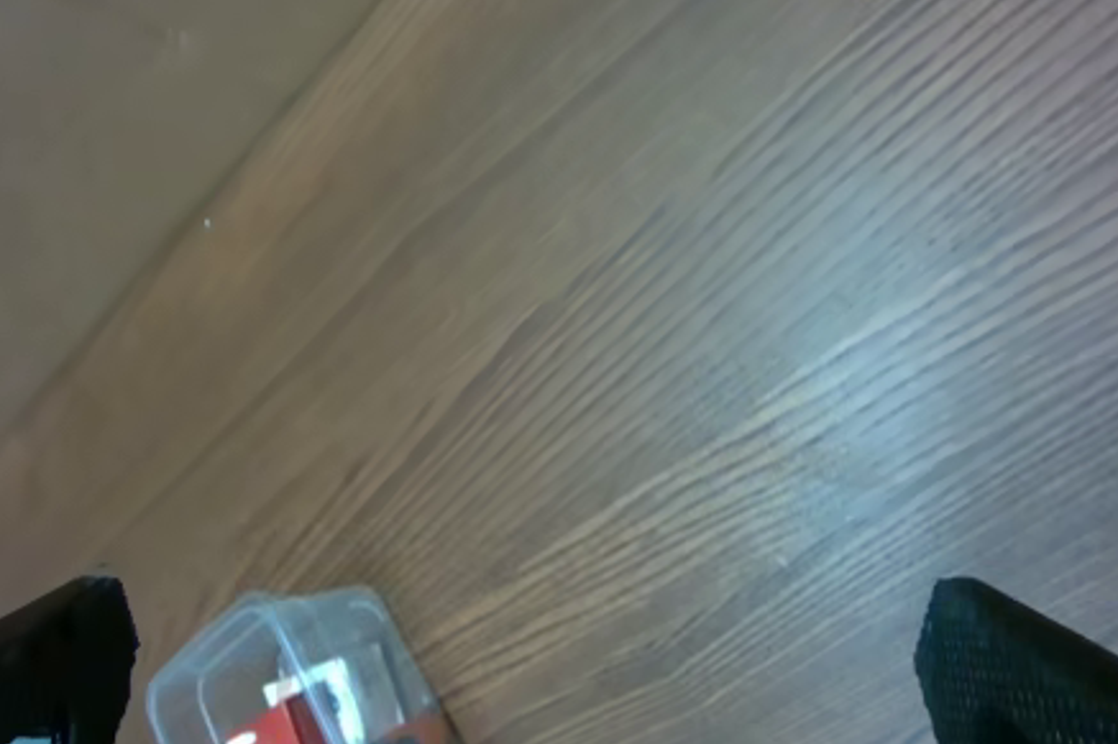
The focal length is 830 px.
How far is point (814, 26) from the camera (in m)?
0.431
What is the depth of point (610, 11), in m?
0.492
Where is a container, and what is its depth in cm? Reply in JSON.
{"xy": [349, 709], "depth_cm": 46.6}
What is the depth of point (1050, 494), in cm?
36.6
